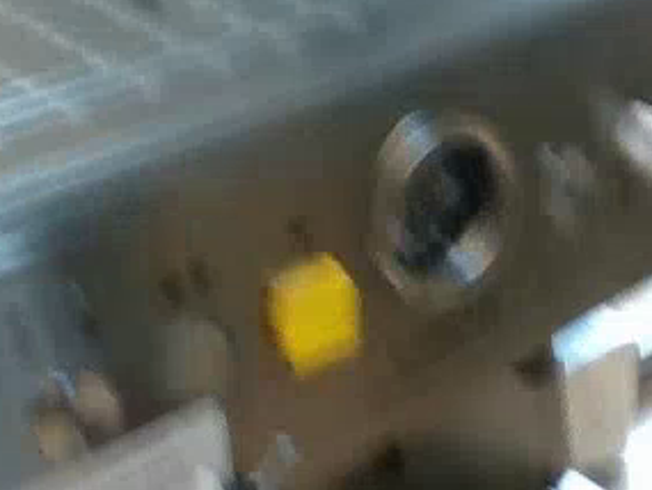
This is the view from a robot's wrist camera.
The Euclidean distance from the espresso machine at [170, 214] to the spot at [49, 415] measures 4.7 centimetres.
The espresso machine at [170, 214] appears at a camera distance of 28.7 centimetres.
In camera coordinates, the spot at [570, 35] has a depth of 34.7 centimetres.
The depth of the spot at [440, 273] is 34.8 centimetres.
The actual distance between the spot at [277, 346] and the spot at [440, 273] is close to 5.2 centimetres.
The spot at [394, 46] has a depth from the camera of 32.1 centimetres.
